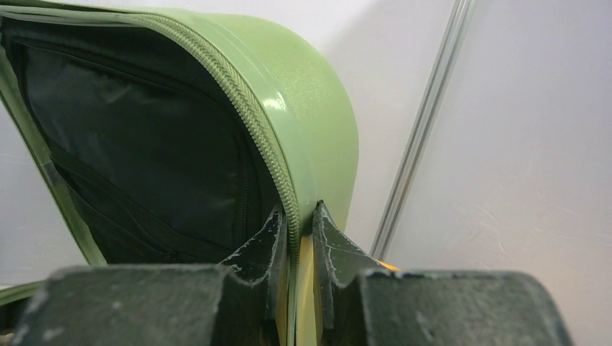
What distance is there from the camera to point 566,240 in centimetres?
40.2

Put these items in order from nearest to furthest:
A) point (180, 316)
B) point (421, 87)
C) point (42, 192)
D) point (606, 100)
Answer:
point (180, 316), point (606, 100), point (42, 192), point (421, 87)

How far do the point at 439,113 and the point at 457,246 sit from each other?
26.9 centimetres

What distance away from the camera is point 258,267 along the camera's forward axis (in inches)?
2.95

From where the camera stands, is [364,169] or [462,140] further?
[364,169]

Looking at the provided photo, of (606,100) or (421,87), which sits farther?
(421,87)

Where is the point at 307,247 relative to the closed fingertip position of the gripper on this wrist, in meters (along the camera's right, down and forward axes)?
(0.003, 0.014, -0.018)

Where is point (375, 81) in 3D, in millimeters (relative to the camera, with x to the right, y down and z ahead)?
(145, -190, 633)

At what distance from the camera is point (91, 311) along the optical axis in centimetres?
3.1

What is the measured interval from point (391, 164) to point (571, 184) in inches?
13.48

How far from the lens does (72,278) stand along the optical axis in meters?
0.033

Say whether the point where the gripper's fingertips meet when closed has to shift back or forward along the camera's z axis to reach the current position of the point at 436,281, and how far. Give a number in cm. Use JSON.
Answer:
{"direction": "back", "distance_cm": 11.7}

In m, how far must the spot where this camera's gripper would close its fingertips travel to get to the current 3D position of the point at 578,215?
0.427

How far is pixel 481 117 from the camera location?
547mm

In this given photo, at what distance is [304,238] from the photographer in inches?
5.02

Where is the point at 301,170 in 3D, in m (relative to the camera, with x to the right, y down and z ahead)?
(-0.001, -0.002, 0.132)

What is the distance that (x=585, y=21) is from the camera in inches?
16.40

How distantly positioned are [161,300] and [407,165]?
70.9 cm

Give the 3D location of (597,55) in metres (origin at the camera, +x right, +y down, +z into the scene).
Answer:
(0.376, -0.152, 0.398)

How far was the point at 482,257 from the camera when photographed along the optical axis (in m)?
0.512

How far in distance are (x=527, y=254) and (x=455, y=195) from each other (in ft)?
0.527

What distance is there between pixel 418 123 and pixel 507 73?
19.4 cm

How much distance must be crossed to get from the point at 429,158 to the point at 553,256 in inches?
11.49

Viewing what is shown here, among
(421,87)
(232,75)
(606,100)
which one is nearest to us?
(232,75)

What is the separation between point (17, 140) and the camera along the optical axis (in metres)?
0.504

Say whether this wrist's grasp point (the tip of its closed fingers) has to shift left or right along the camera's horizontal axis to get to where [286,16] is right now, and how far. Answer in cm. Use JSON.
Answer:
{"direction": "left", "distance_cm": 3.1}

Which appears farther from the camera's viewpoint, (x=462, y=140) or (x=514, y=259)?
(x=462, y=140)
